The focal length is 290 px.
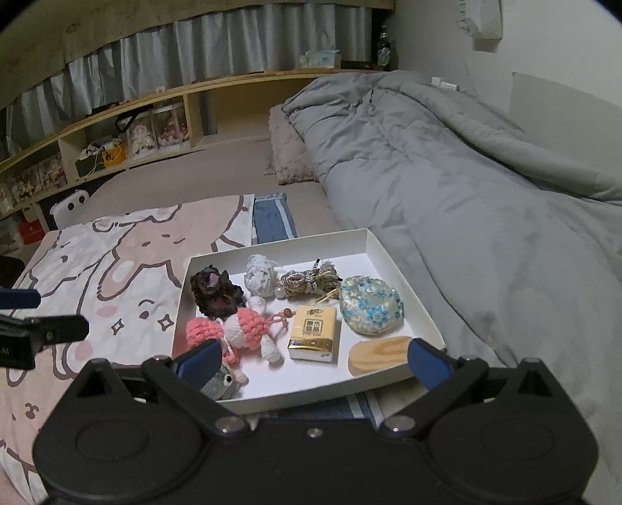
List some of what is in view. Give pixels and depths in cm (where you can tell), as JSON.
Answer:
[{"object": "rumpled grey duvet", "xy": [486, 186], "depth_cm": 40.9}, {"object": "white tray", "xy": [404, 287], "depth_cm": 39.4}, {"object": "yellow tissue pack", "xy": [313, 331], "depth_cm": 35.4}, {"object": "blue floral pouch", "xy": [369, 305], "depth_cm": 38.2}, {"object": "wooden shelf", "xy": [117, 127]}, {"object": "white knitted ball", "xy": [259, 277], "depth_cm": 41.7}]

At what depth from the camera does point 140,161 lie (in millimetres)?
1069

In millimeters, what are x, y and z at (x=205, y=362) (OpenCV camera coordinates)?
(-46, 38, 108)

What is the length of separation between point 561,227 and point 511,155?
260mm

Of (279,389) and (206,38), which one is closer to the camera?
(279,389)

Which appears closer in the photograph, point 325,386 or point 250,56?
point 325,386

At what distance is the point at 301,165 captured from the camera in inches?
32.81

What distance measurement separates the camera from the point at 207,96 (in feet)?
3.833

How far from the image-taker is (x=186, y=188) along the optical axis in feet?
2.737

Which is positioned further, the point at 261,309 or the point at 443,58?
the point at 443,58

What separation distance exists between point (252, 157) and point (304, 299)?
30.58 inches

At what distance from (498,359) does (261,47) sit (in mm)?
1527

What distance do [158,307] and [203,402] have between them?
442 millimetres

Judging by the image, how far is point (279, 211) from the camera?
0.654 metres

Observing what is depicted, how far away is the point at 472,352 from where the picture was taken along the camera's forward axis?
273mm

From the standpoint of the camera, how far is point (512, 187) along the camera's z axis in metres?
0.407

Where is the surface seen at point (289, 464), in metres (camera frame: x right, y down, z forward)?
(-0.005, 0.036, 0.044)

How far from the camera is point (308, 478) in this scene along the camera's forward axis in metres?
0.041
